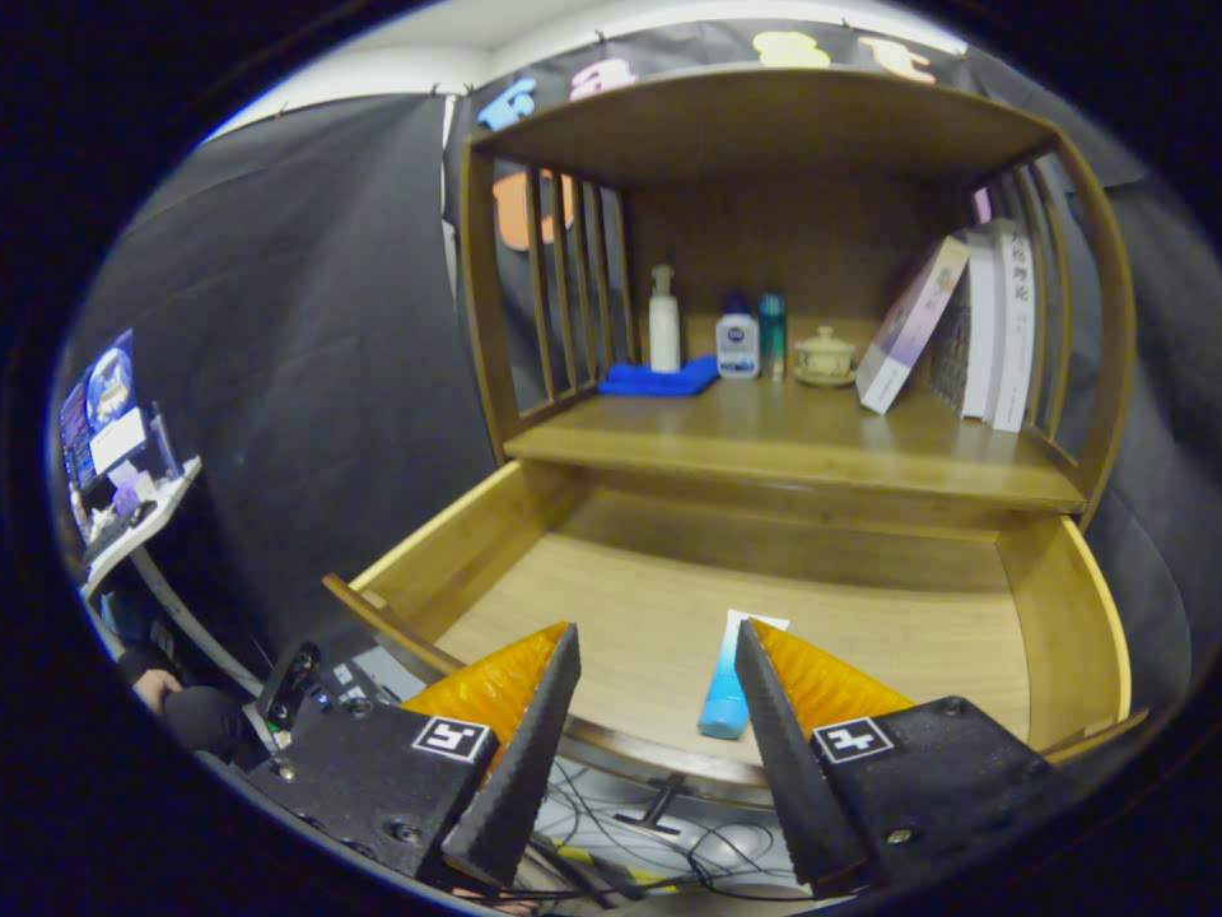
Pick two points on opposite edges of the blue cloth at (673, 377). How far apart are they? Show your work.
Real size: about 16.2 cm
Opposite edges: (598, 386), (717, 373)
Size in pixels = sqrt((717 - 598)^2 + (386 - 373)^2) = 120 px
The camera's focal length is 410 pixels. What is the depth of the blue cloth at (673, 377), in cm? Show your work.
Depth = focal length * real size / size in pixels = 410 * 16.2 / 120 = 55.4 cm
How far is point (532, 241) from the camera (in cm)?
37.3
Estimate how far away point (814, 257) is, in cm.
47.7
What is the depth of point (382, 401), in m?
0.870
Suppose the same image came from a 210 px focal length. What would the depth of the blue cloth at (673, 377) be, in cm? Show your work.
Depth = focal length * real size / size in pixels = 210 * 16.2 / 120 = 28.4 cm
